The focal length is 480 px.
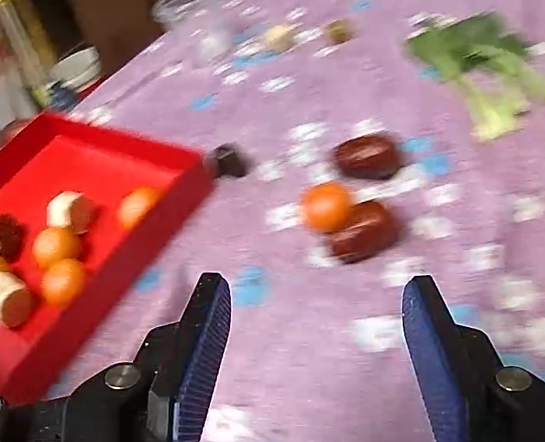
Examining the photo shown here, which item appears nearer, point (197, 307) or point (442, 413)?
point (442, 413)

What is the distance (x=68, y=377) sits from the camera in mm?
270

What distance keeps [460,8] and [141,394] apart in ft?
1.72

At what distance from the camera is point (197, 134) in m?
0.42

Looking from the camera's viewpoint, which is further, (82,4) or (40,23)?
(40,23)

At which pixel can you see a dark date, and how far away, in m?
(4, 234), 0.351 m

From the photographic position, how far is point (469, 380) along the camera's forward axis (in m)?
0.08

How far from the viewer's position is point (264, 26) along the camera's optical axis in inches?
21.83

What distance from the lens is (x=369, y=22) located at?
19.38 inches

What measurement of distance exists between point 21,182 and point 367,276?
35.3 cm

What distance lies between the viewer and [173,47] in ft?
1.89

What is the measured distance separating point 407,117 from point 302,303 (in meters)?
0.18

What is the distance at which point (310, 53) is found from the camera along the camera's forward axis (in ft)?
1.56

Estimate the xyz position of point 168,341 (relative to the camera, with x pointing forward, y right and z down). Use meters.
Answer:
(0.096, -0.022, 0.025)

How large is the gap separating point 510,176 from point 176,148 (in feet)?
0.80

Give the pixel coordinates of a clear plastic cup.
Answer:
(196, 13)

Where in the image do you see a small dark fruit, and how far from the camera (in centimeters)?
(229, 161), 35.6 centimeters

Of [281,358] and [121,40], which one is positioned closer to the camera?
[281,358]

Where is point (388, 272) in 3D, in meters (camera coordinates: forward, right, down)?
(0.267, 0.065, 0.030)

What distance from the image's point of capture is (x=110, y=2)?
5.069 feet
